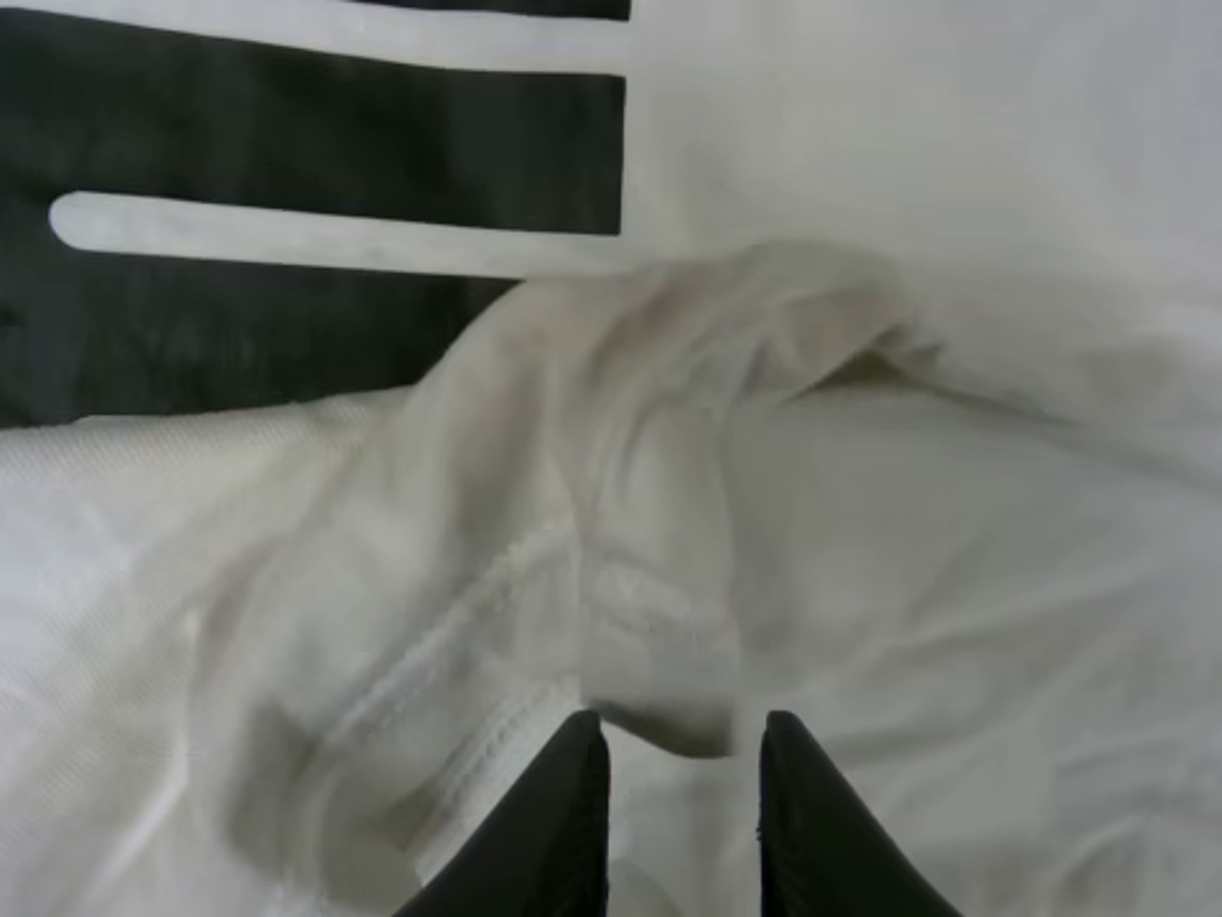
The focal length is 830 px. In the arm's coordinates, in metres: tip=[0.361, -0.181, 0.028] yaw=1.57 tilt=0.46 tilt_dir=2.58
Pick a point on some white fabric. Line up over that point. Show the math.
White fabric: at (1116, 620)
Going straight down, the gripper lands at: (633, 670)
Error right in the picture ≈ 0.094 m
Error up in the picture ≈ 0.001 m
Picture right, in the arm's axes = (cos(yaw), sin(yaw)) = (cos(1.57), sin(1.57)) = (0.001, 1.000)
Picture up, in the arm's axes = (-sin(yaw), cos(yaw)) = (-1.000, 0.001)
Move = error right × picture right + error up × picture up = 0.094 × (0.001, 1.000) + 0.001 × (-1.000, 0.001) = (-0.001, 0.094) m
Target = tip + move = (0.361, -0.181) + (-0.001, 0.094) = (0.360, -0.087) m
Distance to move = √((-0.001)² + 0.094²) = 0.094 m
Lined up before moving (within 0.02 m)? 0.094 ≥ 0.02, so no
